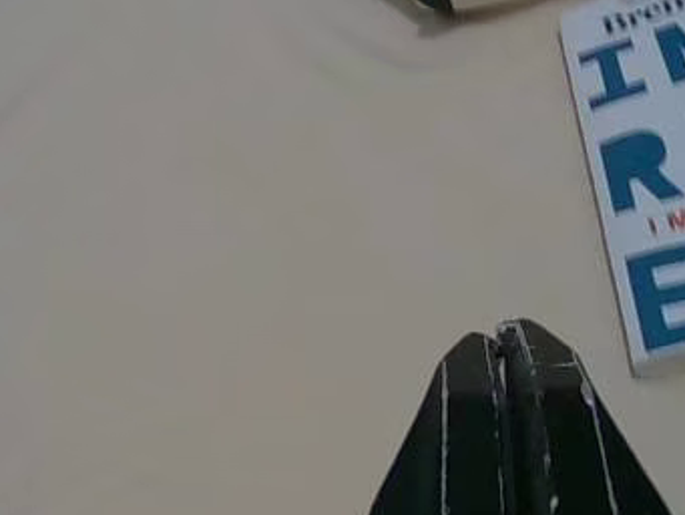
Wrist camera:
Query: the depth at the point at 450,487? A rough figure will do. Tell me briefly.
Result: Somewhere near 3in.
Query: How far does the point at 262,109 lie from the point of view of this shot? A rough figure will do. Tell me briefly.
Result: I'd say 18in.
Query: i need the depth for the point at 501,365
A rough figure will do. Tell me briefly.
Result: I'd say 4in.
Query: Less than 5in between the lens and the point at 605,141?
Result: No
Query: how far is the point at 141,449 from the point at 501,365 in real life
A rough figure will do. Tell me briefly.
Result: About 11in apart.
